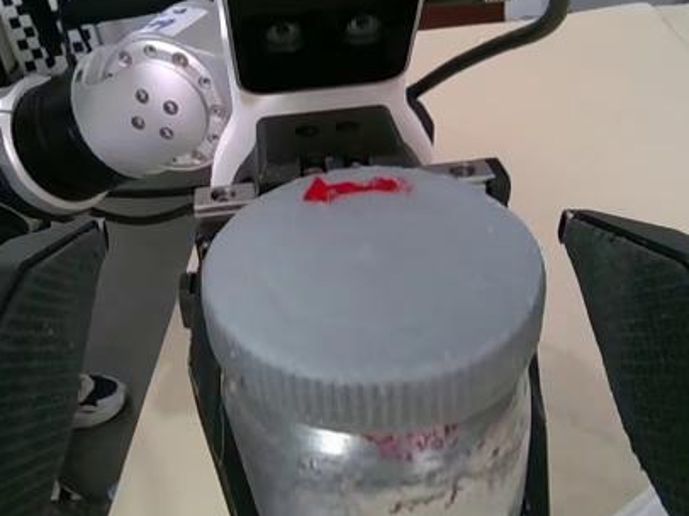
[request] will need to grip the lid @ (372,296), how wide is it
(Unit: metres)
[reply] 0.045
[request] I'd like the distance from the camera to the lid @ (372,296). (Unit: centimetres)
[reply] 8.7
